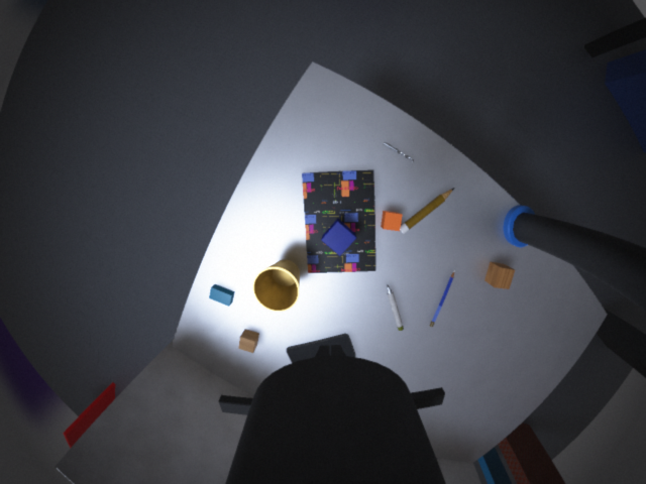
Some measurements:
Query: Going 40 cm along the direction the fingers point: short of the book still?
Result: No.
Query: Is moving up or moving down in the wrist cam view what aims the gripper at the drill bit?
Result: Up.
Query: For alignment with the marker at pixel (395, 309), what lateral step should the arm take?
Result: Right 13.8 cm.
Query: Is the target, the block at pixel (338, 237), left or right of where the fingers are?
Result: Right.
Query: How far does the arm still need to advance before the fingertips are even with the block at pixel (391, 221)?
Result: 29.7 cm.
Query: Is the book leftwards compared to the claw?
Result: No.
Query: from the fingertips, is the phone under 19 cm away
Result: No.
